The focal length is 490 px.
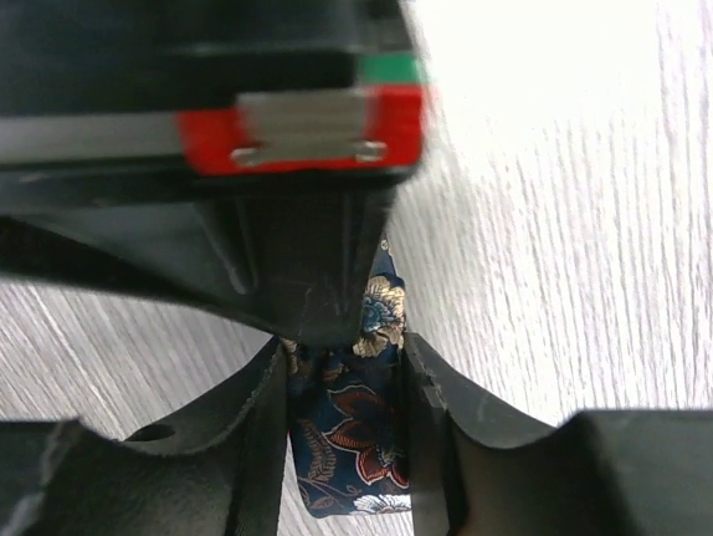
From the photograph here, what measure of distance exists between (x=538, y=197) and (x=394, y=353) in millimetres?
59

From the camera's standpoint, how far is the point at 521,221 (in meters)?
0.136

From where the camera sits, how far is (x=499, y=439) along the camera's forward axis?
65mm

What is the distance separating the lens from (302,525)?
0.183 metres

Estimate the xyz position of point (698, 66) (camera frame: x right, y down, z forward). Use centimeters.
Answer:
(8.5, -5.0, 12.0)

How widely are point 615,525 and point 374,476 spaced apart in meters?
0.090

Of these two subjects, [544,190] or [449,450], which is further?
[544,190]

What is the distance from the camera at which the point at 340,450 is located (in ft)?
0.392

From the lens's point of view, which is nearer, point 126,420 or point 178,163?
point 178,163

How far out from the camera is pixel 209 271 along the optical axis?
8.9cm

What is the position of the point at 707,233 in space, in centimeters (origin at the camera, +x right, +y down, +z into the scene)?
(9.9, -1.0, 13.6)

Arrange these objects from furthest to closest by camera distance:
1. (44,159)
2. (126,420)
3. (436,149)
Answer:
(126,420) → (436,149) → (44,159)

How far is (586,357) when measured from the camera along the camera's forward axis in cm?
15.2

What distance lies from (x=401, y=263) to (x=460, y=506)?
7.9cm

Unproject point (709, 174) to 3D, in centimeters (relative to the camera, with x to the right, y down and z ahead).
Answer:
(9.5, -2.5, 13.0)

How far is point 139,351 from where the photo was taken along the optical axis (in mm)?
155

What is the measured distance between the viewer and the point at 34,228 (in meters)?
0.076

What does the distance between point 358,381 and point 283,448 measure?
26 mm

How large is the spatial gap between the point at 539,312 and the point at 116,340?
0.132 m

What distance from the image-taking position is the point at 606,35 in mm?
118

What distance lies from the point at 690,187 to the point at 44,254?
0.152 meters

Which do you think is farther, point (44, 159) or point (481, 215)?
point (481, 215)

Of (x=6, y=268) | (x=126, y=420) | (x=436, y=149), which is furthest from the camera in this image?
(x=126, y=420)
